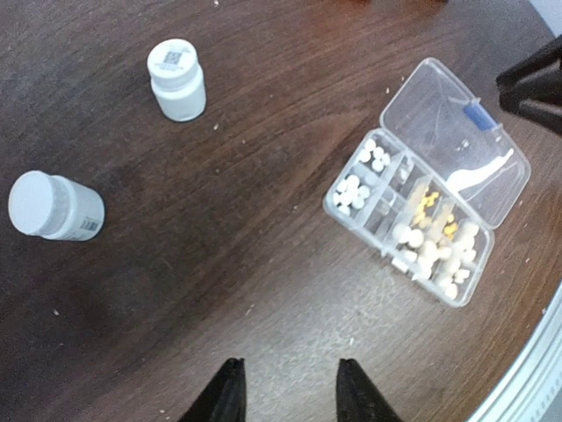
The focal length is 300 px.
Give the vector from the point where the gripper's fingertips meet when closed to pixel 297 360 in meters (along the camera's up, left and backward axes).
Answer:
(-0.034, -0.004, -0.078)

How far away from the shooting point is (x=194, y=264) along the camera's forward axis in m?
0.17

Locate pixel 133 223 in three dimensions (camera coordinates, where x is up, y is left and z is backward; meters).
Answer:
(-0.002, 0.094, -0.161)

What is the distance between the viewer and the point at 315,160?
0.19 meters

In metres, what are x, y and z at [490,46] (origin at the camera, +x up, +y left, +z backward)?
(0.196, -0.228, -0.241)

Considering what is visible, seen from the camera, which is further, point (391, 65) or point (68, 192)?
point (391, 65)

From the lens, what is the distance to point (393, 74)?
206 millimetres

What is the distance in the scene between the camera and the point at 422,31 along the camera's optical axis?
0.722ft

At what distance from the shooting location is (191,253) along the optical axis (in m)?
0.17

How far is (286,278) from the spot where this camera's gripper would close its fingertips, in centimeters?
8.4

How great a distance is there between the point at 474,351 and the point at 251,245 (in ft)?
0.66

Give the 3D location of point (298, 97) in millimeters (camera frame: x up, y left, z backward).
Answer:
(83, -6, -188)

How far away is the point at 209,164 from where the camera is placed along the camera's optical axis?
173 millimetres

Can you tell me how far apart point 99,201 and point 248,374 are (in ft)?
0.45

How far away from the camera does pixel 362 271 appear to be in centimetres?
18.4

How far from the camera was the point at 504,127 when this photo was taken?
22.7 centimetres

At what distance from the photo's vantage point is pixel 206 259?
0.17 metres

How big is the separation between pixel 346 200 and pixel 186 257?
0.337ft

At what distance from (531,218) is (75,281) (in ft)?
1.25

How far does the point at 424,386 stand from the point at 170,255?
20.4 centimetres

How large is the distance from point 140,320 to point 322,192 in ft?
0.45

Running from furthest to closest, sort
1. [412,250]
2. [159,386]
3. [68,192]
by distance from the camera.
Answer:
[412,250] > [159,386] > [68,192]

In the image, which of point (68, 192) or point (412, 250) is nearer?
point (68, 192)

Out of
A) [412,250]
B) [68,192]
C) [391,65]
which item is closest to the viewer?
[68,192]

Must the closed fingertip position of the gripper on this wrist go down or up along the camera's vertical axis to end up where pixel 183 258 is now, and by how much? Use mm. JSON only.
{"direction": "up", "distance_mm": 30}

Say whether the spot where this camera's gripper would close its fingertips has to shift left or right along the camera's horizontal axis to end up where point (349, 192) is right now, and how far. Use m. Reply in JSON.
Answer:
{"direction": "right", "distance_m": 0.037}

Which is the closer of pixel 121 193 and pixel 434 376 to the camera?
pixel 121 193
